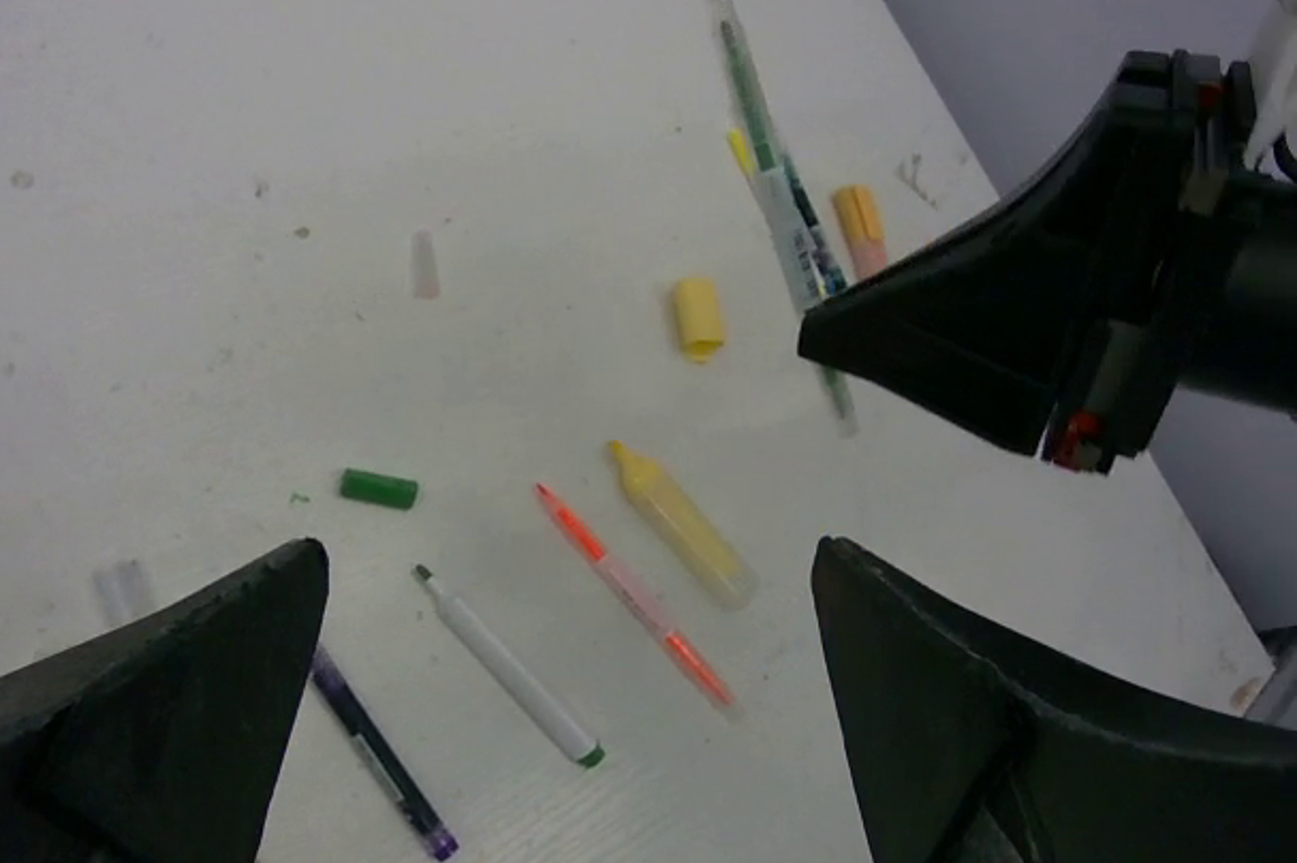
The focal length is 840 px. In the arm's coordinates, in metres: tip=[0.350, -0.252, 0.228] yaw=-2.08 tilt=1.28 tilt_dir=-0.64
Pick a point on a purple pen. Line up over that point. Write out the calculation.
Purple pen: pixel (364, 735)
Spot straight below the gripper: (369, 674)
Gap right in the picture ≈ -0.001 m
Gap up in the picture ≈ -0.023 m
Picture right, in the arm's axes = (cos(yaw), sin(yaw)) = (cos(-2.08), sin(-2.08)) = (-0.487, -0.873)
Picture up, in the arm's axes = (-sin(yaw), cos(yaw)) = (0.873, -0.487)
Move = gap right × picture right + gap up × picture up = -0.001 × (-0.487, -0.873) + (-0.023) × (0.873, -0.487) = (-0.020, 0.012) m
Target = tip + move = (0.350, -0.252) + (-0.020, 0.012) = (0.330, -0.240) m
Length of the move = √((-0.020)² + 0.012²) = 0.023 m
Already lined up (within 0.02 m)? 0.023 ≥ 0.02, so no
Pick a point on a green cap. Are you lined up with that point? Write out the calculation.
Green cap: pixel (364, 485)
Spot straight below the gripper: (369, 674)
Gap right in the picture ≈ -0.013 m
Gap up in the picture ≈ 0.074 m
Picture right, in the arm's axes = (cos(yaw), sin(yaw)) = (cos(-2.08), sin(-2.08)) = (-0.487, -0.873)
Picture up, in the arm's axes = (-sin(yaw), cos(yaw)) = (0.873, -0.487)
Move = gap right × picture right + gap up × picture up = -0.013 × (-0.487, -0.873) + 0.074 × (0.873, -0.487) = (0.071, -0.025) m
Target = tip + move = (0.350, -0.252) + (0.071, -0.025) = (0.421, -0.277) m
Length of the move = √(0.071² + (-0.025)²) = 0.075 m
Lined up (within 0.02 m)? 0.075 ≥ 0.02, so no
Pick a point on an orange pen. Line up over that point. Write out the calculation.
Orange pen: pixel (620, 577)
Spot straight below the gripper: (369, 674)
Gap right in the picture ≈ 0.108 m
Gap up in the picture ≈ 0.048 m
Picture right, in the arm's axes = (cos(yaw), sin(yaw)) = (cos(-2.08), sin(-2.08)) = (-0.487, -0.873)
Picture up, in the arm's axes = (-sin(yaw), cos(yaw)) = (0.873, -0.487)
Move = gap right × picture right + gap up × picture up = 0.108 × (-0.487, -0.873) + 0.048 × (0.873, -0.487) = (-0.011, -0.118) m
Target = tip + move = (0.350, -0.252) + (-0.011, -0.118) = (0.339, -0.370) m
Length of the move = √((-0.011)² + (-0.118)²) = 0.119 m
Already lined up (within 0.02 m)? 0.119 ≥ 0.02, so no
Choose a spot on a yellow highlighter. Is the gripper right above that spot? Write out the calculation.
Yellow highlighter: pixel (652, 492)
Spot straight below the gripper: (369, 674)
Gap right in the picture ≈ 0.123 m
Gap up in the picture ≈ 0.091 m
Picture right, in the arm's axes = (cos(yaw), sin(yaw)) = (cos(-2.08), sin(-2.08)) = (-0.487, -0.873)
Picture up, in the arm's axes = (-sin(yaw), cos(yaw)) = (0.873, -0.487)
Move = gap right × picture right + gap up × picture up = 0.123 × (-0.487, -0.873) + 0.091 × (0.873, -0.487) = (0.020, -0.152) m
Target = tip + move = (0.350, -0.252) + (0.020, -0.152) = (0.370, -0.404) m
Length of the move = √(0.020² + (-0.152)²) = 0.153 m
Lined up (within 0.02 m)? 0.153 ≥ 0.02, so no
